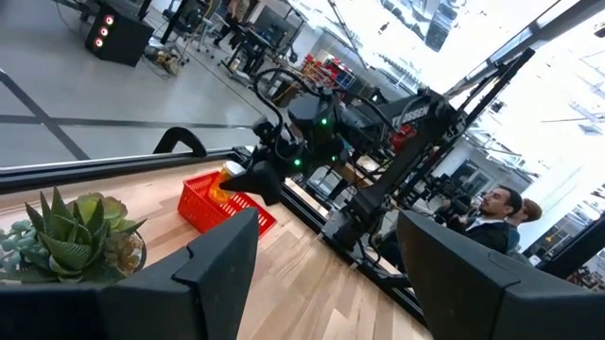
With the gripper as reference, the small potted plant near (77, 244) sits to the left.
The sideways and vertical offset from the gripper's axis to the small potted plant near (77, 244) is 7.5 inches to the left and 3.1 inches down.
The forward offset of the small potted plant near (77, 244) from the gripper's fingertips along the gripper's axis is 4.2 inches.
